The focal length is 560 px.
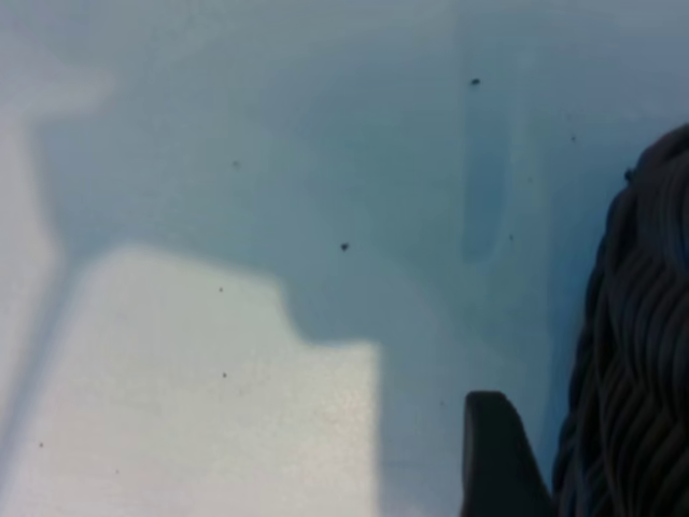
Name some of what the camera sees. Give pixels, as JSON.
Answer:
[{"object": "wicker", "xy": [641, 357]}]

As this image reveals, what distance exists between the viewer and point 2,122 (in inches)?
4.24
